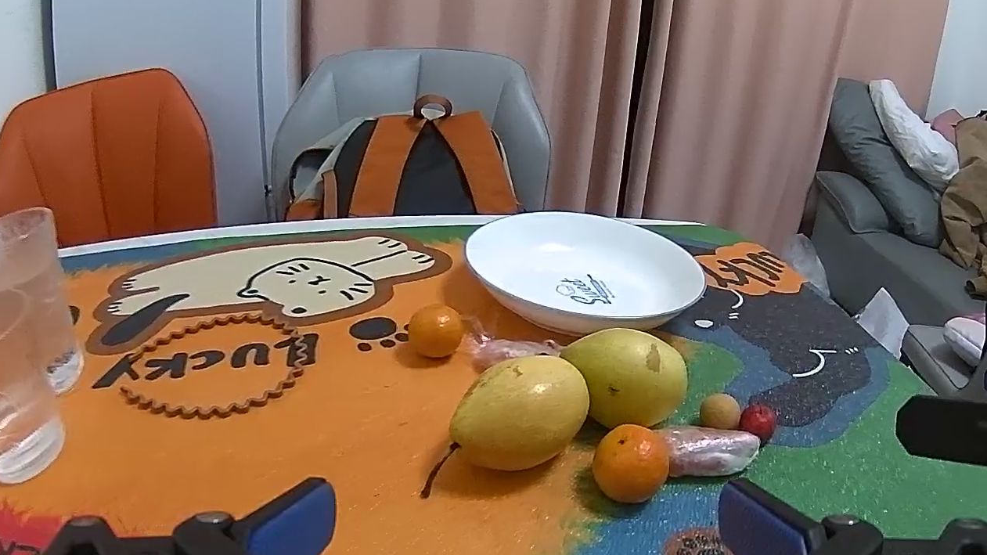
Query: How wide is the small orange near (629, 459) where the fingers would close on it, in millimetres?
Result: 42 mm
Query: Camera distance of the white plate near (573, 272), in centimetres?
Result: 54.3 cm
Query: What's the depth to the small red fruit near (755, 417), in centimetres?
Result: 36.6 cm
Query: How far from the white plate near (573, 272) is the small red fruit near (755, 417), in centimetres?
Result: 23.9 cm
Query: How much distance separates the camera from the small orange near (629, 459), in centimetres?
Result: 30.5 cm
